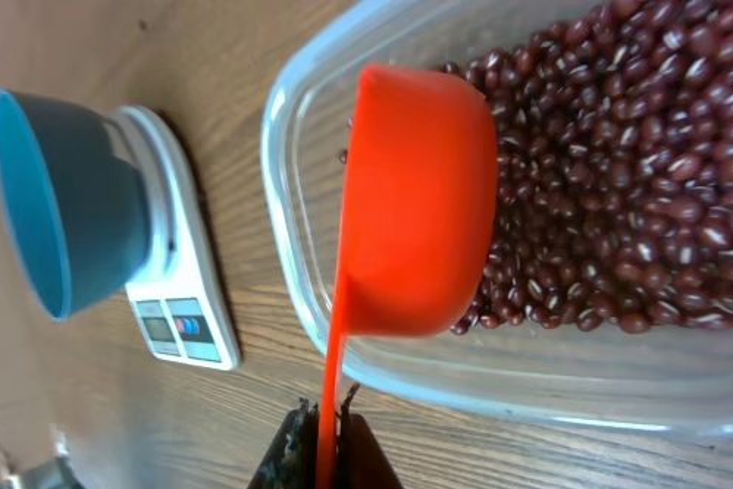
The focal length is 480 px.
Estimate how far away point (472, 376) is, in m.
0.138
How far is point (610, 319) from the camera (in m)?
0.134
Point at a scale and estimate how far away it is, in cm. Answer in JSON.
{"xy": [174, 292], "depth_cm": 38.4}
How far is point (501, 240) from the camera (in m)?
0.160
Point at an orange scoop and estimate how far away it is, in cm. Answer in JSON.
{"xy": [419, 198], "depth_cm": 8.5}
